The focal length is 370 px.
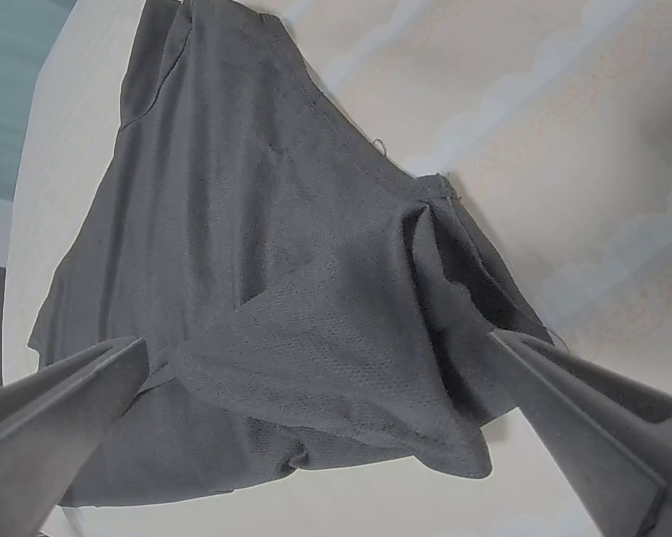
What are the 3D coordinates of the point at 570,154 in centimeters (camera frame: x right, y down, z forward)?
(9.0, -3.8, 12.2)

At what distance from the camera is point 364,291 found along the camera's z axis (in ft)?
0.474

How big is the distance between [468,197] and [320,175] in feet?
0.251

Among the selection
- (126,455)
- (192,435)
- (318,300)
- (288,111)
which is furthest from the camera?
(126,455)

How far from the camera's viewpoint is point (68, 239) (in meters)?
0.425

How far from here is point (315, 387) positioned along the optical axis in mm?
158

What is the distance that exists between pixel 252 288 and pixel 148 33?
0.294 meters

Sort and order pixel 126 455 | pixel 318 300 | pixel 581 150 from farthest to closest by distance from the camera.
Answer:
1. pixel 126 455
2. pixel 318 300
3. pixel 581 150

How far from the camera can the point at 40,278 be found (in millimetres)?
506

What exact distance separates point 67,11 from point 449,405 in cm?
189.0

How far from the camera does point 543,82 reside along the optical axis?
0.126 m

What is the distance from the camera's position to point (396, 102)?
0.165m

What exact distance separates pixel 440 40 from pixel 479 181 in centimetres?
7.4

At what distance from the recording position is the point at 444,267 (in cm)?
13.9

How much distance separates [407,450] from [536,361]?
0.089 meters

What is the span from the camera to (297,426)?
0.176m

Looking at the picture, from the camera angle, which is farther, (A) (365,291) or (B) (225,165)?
(B) (225,165)

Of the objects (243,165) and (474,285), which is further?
(243,165)

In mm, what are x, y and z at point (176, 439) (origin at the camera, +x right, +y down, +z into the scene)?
(-103, 120, 236)

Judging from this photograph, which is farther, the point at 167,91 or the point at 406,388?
the point at 167,91

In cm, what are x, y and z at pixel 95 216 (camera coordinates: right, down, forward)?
(-25.4, -4.3, 34.3)

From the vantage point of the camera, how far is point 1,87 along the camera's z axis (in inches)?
49.56
